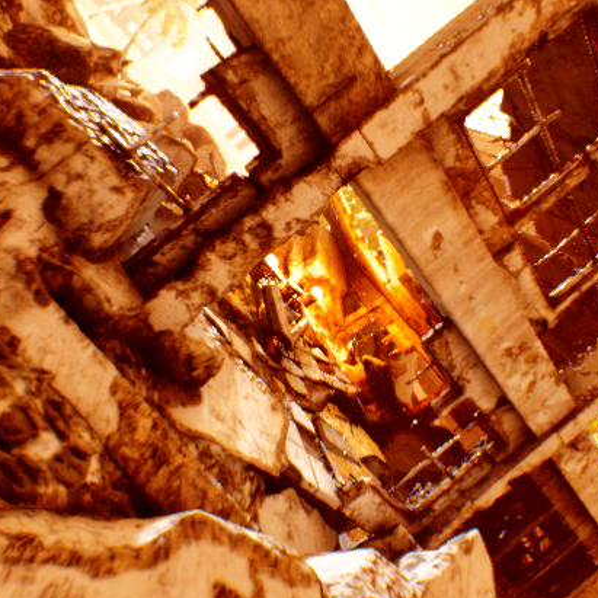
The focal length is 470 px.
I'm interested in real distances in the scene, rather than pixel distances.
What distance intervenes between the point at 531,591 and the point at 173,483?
786cm

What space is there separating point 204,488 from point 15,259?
2.05 meters

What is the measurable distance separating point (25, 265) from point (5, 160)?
680mm

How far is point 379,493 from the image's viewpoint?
6.02 m

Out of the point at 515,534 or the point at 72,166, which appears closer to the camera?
the point at 72,166

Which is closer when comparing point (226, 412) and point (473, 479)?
point (226, 412)

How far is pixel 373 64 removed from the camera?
329cm

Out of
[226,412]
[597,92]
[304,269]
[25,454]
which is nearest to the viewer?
[25,454]

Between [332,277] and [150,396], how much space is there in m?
14.1

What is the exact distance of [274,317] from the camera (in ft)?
30.1

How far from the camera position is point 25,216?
9.85 ft

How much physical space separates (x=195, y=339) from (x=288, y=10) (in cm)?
264

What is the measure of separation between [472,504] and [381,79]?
5.52 meters

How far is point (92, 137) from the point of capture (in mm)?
3257

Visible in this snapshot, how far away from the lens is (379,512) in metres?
6.08

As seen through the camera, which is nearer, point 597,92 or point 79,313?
point 79,313

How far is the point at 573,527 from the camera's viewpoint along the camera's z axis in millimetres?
7929

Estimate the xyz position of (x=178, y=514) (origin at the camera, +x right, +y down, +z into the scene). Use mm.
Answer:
(-653, 1172, 2836)

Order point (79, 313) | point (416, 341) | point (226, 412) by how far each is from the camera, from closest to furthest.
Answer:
1. point (79, 313)
2. point (226, 412)
3. point (416, 341)

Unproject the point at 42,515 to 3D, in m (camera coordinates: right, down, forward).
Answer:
(-1.21, 1.01, 2.50)

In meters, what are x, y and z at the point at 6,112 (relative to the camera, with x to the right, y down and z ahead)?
(-1.84, -1.20, 3.00)

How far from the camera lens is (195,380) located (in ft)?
14.2

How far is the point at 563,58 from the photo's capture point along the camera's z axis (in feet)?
16.6
